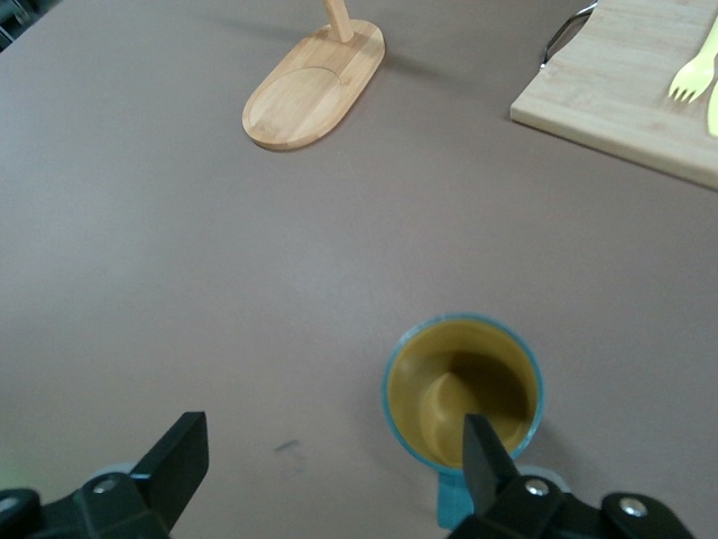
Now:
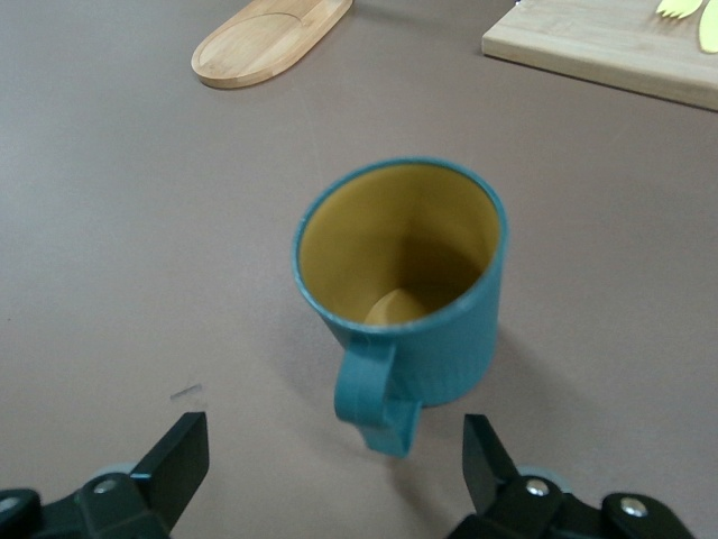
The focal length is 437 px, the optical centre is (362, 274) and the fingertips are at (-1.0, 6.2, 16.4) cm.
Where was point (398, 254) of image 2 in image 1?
[451, 355]
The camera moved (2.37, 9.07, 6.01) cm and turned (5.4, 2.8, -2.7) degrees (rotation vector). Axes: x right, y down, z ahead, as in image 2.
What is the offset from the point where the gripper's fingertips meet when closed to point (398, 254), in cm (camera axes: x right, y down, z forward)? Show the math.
In image 1: (451, 355)
Lens distortion: small
Without the rotation = (451, 355) rotated by (-5.4, -2.8, 2.7) degrees = (426, 401)
Disparity in y = 401 - 254 = 147 px
Pixels from centre = 401 - 274 = 127 px
Depth = (focal length * move down - pixels from centre * move ahead) / disparity = (437 * 9.07 - 127 * 6.01) / 147 = (3963.59 - 763.27) / 147 = 3200.32 / 147 = 21.8 cm
Right of the camera = (x - centre x) * depth / focal length = (398 - 362) * 21.8 / 437 = 1.8 cm
Down from the camera = (y - centre y) * depth / focal length = (254 - 274) * 21.8 / 437 = -1.0 cm
Offset = (right, down, depth) - fingertips = (1.8, -1.0, 21.8) - (-1.0, 6.2, 16.4) = (2.8, -7.2, 5.4) cm
Is that point where the fingertips would close? no
